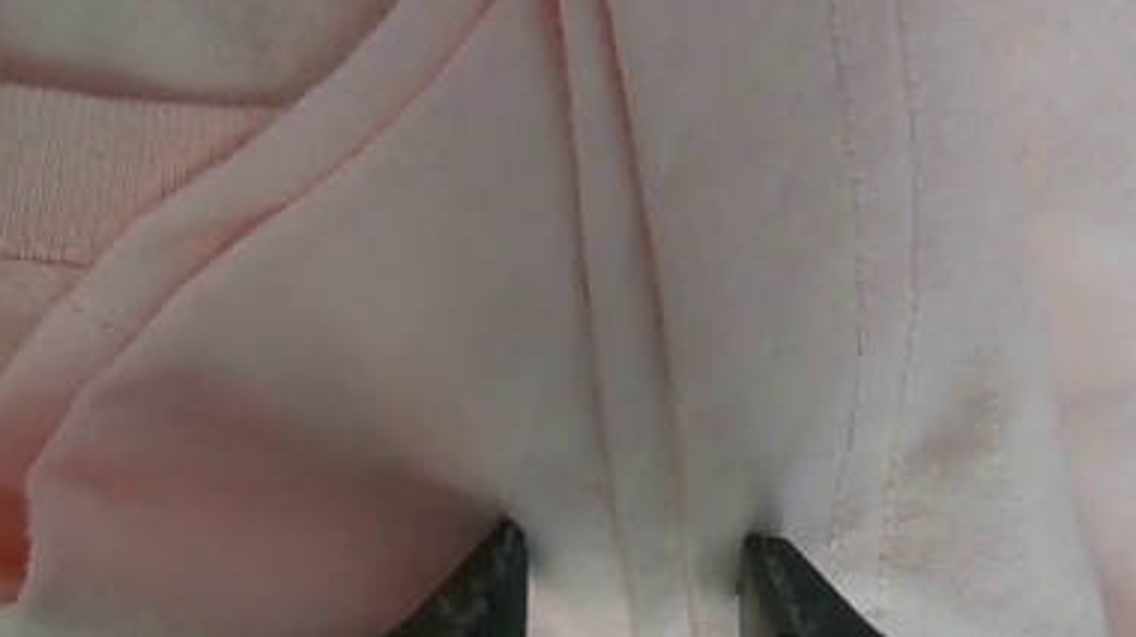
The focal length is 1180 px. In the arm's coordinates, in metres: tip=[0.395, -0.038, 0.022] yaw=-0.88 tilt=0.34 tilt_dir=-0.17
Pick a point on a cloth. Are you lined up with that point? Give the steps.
Cloth: at (1005, 148)
Where the gripper would land: (638, 549)
Error right in the picture: about 0.043 m
Error up in the picture: about 0.050 m
Picture right, in the arm's axes = (cos(yaw), sin(yaw)) = (cos(-0.88), sin(-0.88)) = (0.637, -0.771)
Picture up, in the arm's axes = (-sin(yaw), cos(yaw)) = (0.771, 0.637)
Move = error right * picture right + error up * picture up = 0.043 * (0.637, -0.771) + 0.050 * (0.771, 0.637) = (0.066, -0.001) m
New position = tip + move = (0.395, -0.038) + (0.066, -0.001) = (0.461, -0.039) m
Length of the move = sqrt(0.066^2 + (-0.001)^2) = 0.066 m
Lined up (within 0.02 m)? 0.066 >= 0.02, so no
